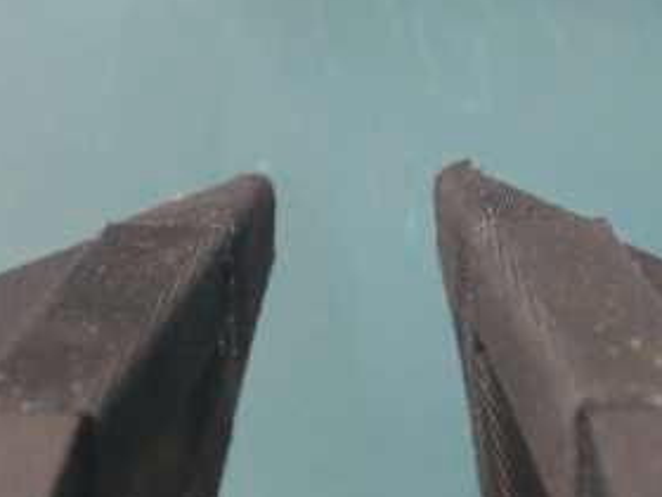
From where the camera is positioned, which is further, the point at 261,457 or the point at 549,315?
the point at 261,457

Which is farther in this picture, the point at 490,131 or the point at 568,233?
the point at 490,131

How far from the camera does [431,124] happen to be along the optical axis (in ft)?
0.851

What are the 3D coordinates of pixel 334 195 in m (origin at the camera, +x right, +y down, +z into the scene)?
(0.001, -0.009, 0.253)

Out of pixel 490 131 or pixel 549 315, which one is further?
pixel 490 131

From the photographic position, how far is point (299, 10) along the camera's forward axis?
27.0 cm

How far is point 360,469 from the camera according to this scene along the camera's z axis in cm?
23.0

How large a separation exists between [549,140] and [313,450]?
0.067 m

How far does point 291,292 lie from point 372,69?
4.5 centimetres

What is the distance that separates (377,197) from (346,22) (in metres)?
0.036

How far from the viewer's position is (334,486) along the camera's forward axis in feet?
0.752

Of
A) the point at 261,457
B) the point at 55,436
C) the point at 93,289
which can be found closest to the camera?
the point at 55,436

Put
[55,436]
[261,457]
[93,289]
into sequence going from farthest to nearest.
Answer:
1. [261,457]
2. [93,289]
3. [55,436]

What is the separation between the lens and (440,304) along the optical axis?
24.2 cm

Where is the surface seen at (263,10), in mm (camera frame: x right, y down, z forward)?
(-12, -42, 270)

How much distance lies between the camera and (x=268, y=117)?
0.260 meters

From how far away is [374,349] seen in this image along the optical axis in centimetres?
23.9

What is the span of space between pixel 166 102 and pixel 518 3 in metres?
0.064

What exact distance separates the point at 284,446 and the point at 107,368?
0.143m

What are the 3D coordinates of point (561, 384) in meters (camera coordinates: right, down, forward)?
(0.014, 0.008, 0.090)

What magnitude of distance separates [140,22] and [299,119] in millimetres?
35

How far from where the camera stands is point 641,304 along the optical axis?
4.01 inches

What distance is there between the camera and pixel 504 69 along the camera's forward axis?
26.3cm
